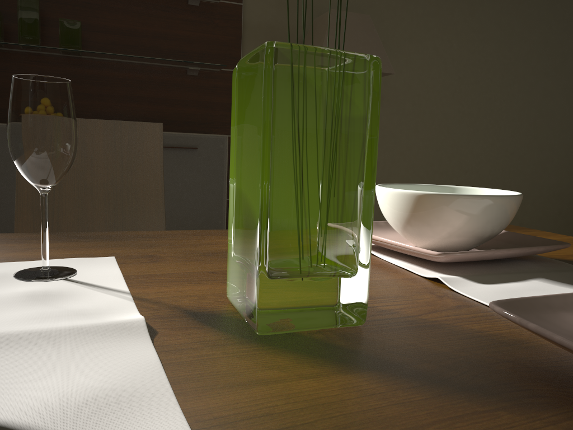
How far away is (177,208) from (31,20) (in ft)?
3.91

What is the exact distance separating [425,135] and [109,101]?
2232mm

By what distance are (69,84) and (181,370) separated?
0.38 metres

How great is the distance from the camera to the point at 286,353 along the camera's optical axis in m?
0.40

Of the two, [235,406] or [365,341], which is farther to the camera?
[365,341]

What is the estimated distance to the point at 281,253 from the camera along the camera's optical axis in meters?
0.43

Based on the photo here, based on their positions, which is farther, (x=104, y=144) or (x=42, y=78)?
(x=104, y=144)

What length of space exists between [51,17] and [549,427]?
3069 millimetres

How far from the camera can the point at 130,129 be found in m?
1.32

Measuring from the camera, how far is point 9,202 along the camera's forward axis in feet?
8.08

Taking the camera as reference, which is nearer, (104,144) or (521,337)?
(521,337)

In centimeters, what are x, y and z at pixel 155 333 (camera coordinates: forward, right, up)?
(43, -11, -10)

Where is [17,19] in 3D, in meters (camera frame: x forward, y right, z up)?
(2.67, -1.45, 1.05)

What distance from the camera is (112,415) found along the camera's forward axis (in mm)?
292

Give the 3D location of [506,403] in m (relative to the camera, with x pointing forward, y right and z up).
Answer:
(0.33, 0.15, -0.13)

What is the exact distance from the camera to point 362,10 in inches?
134

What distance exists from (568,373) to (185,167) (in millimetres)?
2513

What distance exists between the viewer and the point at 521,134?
4047 millimetres

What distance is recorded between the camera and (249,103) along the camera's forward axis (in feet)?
1.45

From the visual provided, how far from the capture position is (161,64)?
113 inches

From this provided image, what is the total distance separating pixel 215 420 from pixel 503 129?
417 centimetres

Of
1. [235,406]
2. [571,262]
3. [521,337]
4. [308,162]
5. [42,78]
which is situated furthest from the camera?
[571,262]

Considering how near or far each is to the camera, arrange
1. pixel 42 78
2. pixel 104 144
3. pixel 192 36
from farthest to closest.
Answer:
pixel 192 36
pixel 104 144
pixel 42 78
